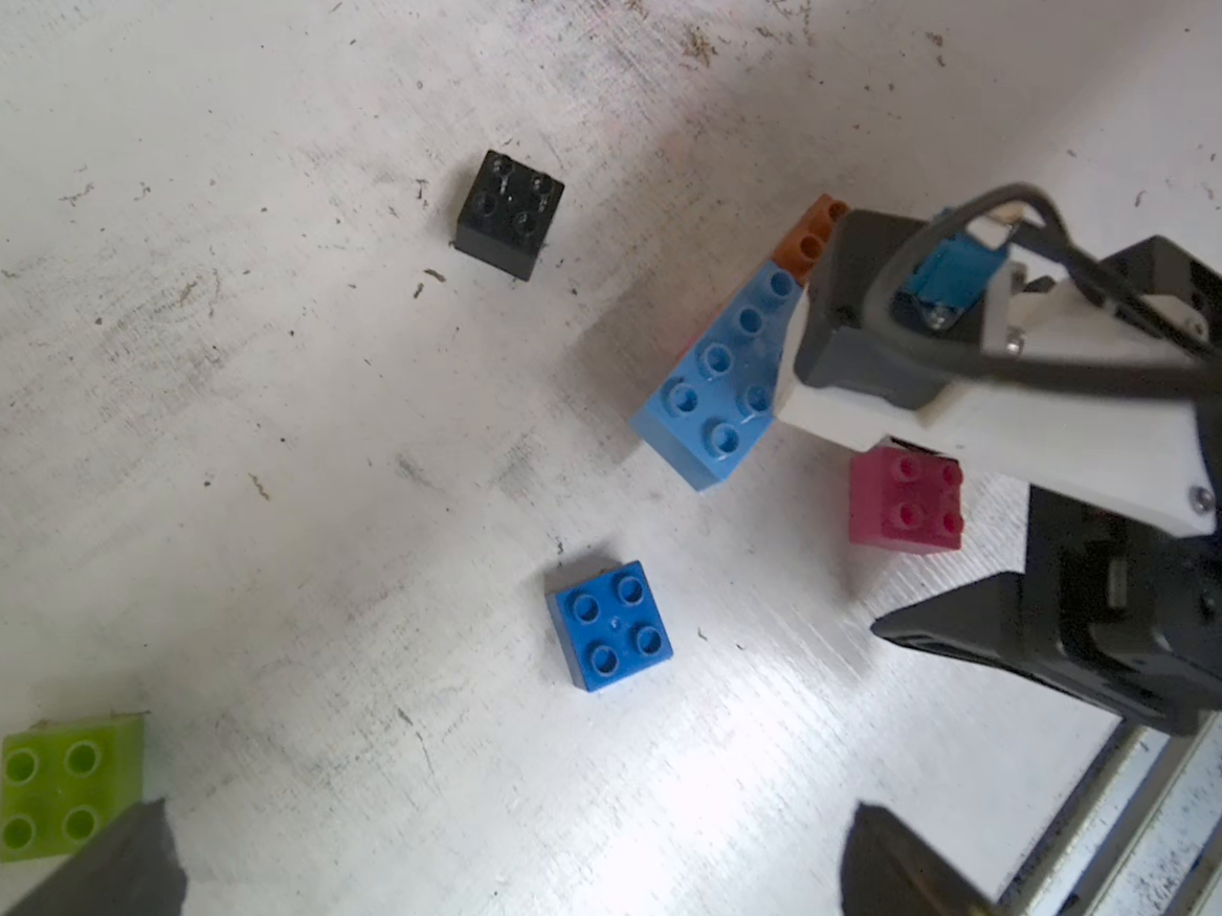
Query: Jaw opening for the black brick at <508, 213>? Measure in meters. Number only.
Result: 0.031
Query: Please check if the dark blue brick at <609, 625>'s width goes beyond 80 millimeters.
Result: nope
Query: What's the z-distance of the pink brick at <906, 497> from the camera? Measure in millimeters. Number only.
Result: 249
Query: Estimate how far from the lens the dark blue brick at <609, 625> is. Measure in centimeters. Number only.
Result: 22.7
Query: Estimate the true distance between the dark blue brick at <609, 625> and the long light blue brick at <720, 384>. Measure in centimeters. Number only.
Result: 8.0
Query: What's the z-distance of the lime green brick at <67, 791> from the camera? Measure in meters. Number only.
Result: 0.196
